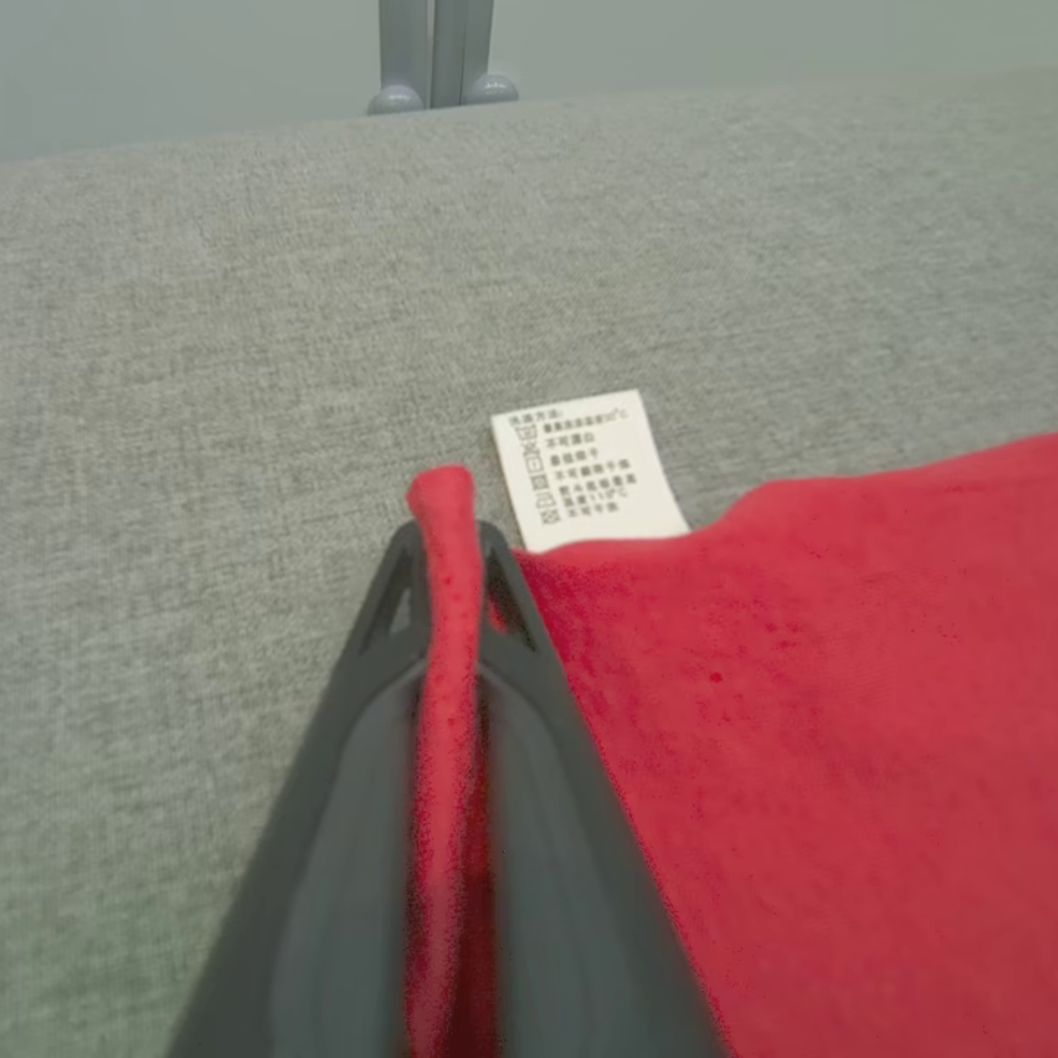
real distance the label to the red hem (inches) ... 2.1
nearer to lens (the label / the red hem) ... red hem
width of the label (inches) ... 1.0
